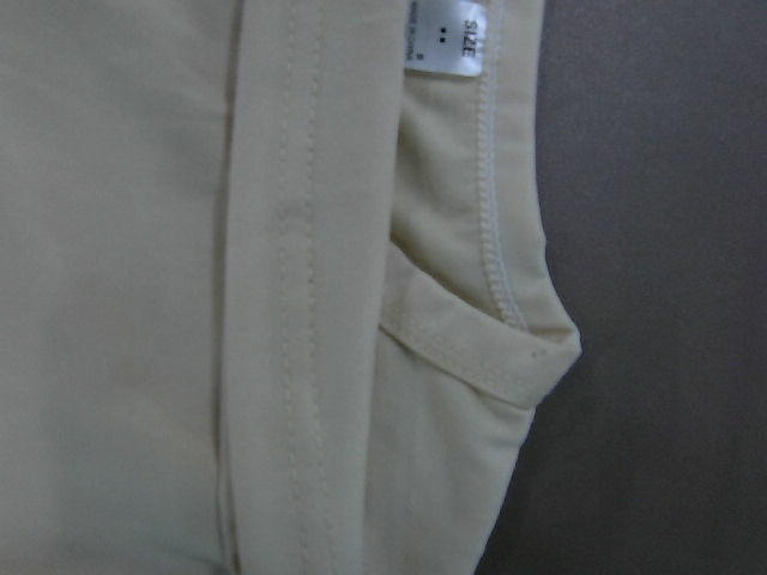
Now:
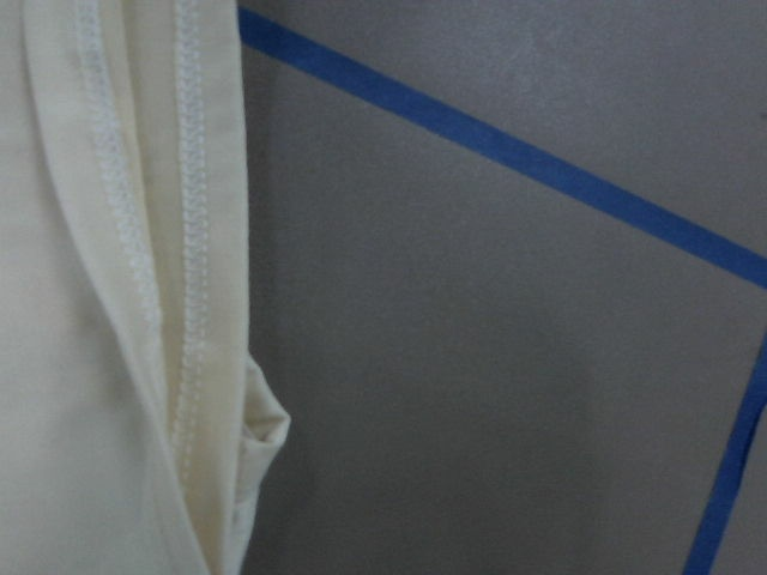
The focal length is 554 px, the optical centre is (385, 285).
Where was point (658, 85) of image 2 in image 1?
out of view
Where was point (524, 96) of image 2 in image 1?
out of view
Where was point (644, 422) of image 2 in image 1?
out of view
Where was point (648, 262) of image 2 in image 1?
out of view
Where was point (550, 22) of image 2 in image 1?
out of view
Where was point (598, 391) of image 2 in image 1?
out of view
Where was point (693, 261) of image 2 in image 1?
out of view
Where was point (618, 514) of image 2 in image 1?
out of view
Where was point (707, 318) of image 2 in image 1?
out of view
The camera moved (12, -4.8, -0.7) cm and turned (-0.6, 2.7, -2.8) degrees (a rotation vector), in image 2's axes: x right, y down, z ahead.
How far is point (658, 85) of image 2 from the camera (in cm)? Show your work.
Match in image 1: out of view, so can't triangulate
Depth by eye: about 19.2 cm
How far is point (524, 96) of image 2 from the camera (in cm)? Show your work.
Match in image 1: out of view, so can't triangulate
Depth by eye: about 18.3 cm
